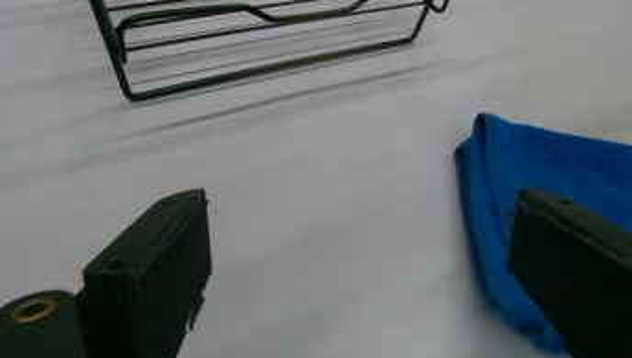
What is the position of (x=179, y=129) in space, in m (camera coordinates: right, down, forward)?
(-0.073, -0.027, 0.215)

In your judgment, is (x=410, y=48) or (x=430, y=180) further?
(x=410, y=48)

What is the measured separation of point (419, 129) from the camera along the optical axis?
0.240 meters

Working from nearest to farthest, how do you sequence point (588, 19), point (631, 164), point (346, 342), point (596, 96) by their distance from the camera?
point (346, 342), point (631, 164), point (596, 96), point (588, 19)

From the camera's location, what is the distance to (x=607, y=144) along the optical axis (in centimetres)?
23.1

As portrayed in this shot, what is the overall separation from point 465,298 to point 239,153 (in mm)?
131

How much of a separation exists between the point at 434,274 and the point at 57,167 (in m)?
0.185

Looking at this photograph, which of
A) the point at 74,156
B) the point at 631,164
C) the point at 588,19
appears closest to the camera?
the point at 74,156

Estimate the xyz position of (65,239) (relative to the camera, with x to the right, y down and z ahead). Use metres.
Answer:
(-0.108, 0.026, 0.170)

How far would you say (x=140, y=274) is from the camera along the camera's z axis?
6.5cm

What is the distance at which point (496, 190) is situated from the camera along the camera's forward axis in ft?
0.682

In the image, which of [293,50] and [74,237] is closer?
[74,237]

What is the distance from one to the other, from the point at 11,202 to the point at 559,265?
0.683 feet

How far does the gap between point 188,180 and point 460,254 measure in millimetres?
138

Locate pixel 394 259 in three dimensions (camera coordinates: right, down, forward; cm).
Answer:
(3.7, 3.8, 18.6)

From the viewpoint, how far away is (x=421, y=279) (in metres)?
0.182

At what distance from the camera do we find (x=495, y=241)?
0.190 metres

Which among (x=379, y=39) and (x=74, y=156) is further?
(x=379, y=39)

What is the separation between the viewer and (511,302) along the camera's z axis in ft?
0.567

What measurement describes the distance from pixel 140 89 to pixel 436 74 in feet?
0.622

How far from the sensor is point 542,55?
0.308m

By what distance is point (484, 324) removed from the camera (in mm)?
173

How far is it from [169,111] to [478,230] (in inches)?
6.86
